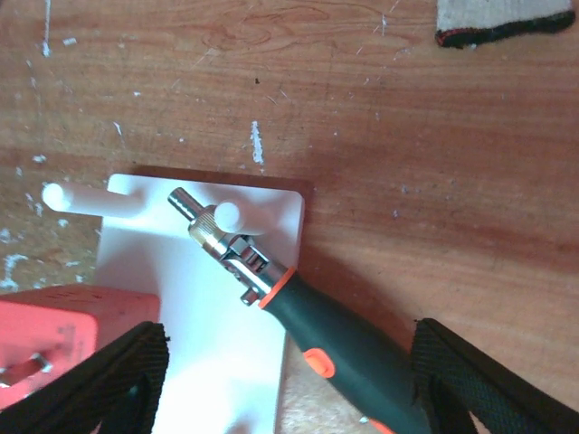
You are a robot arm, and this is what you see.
distance from point (x=52, y=158) to point (x=235, y=293) (inches):
6
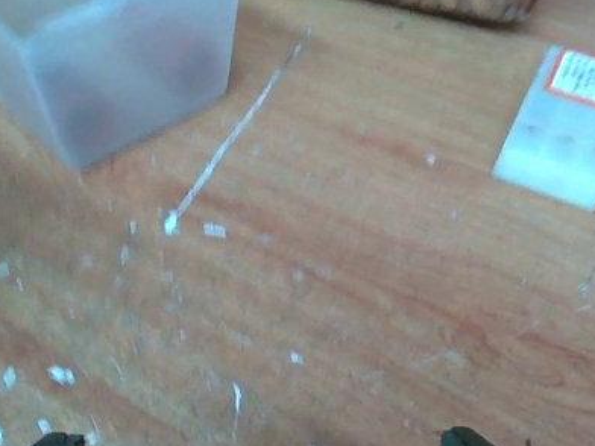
distance from point (x=190, y=248) to point (x=583, y=100) (inches):
8
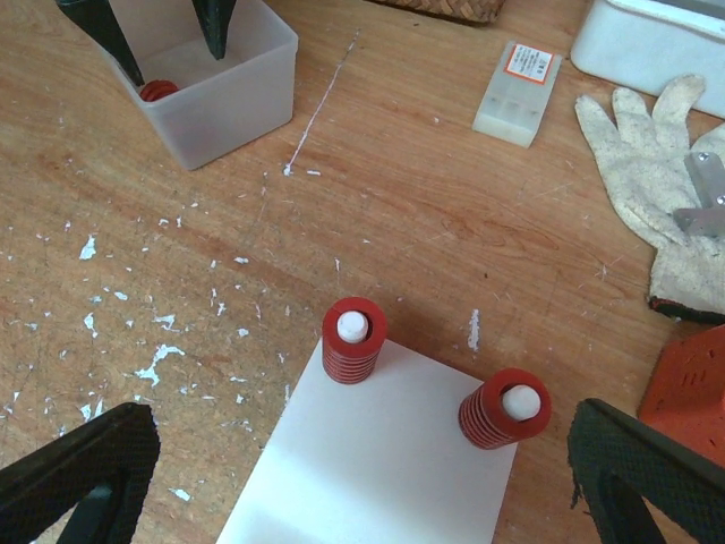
distance from point (x=640, y=490) to point (x=170, y=221) (inches):
12
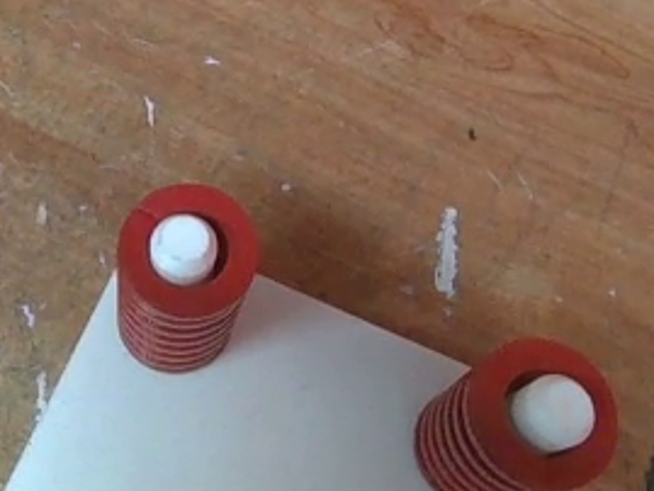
distance from point (x=144, y=25) to point (x=210, y=455) (inches):
5
